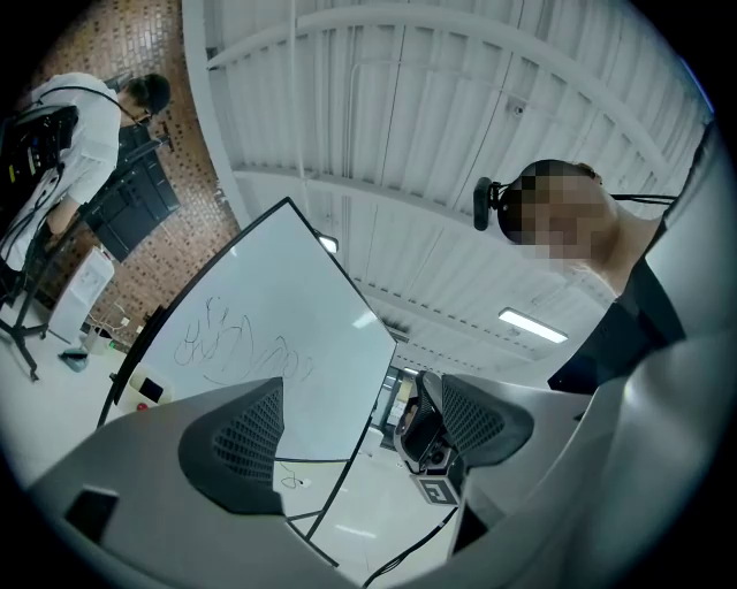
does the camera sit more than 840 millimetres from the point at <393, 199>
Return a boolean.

True

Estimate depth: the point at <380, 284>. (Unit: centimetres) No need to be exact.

296 centimetres

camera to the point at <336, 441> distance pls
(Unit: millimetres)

768 millimetres

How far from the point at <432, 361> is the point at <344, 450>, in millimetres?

4684 millimetres

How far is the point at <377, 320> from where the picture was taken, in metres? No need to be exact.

1.11 metres

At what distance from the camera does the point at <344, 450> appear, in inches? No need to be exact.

32 inches

